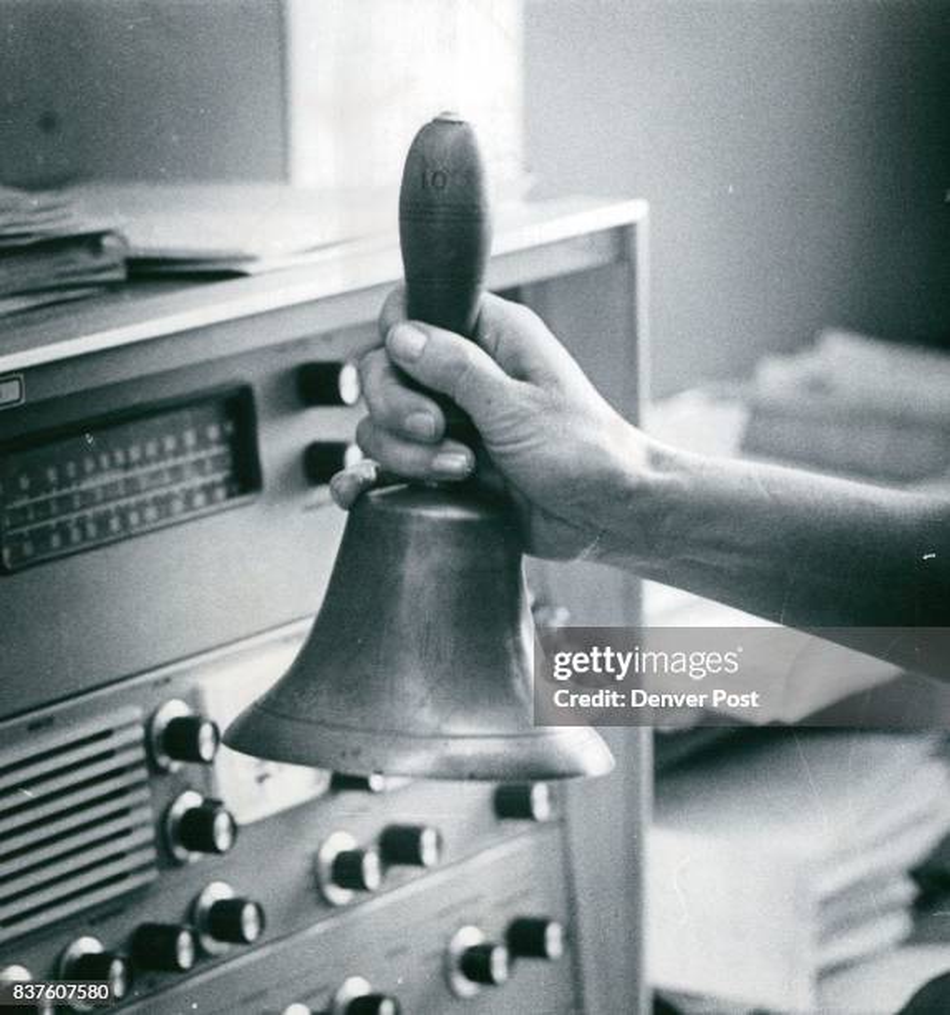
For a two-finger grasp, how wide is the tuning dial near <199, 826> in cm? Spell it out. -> Three centimetres.
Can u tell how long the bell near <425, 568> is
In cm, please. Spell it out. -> Twenty-seven centimetres.
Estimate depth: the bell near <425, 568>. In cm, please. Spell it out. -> One hundred fifteen centimetres.
